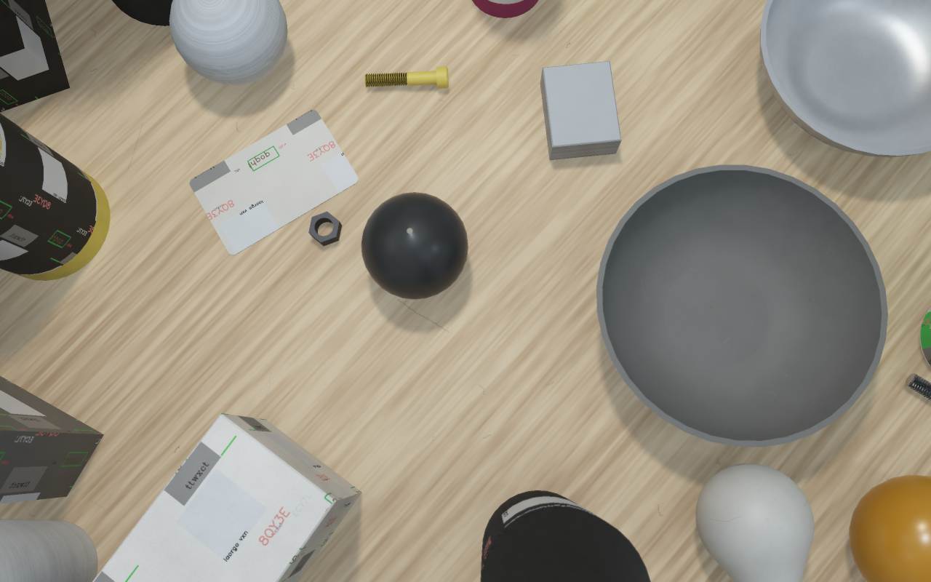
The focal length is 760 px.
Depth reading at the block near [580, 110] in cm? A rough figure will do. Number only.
43
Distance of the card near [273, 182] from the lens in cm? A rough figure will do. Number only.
44
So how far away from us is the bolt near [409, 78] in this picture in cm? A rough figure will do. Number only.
44
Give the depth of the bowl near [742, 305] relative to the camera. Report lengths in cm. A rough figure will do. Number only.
42
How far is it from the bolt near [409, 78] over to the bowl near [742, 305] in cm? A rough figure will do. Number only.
23
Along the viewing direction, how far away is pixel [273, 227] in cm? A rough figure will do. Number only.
44
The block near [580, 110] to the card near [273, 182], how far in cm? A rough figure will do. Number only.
18
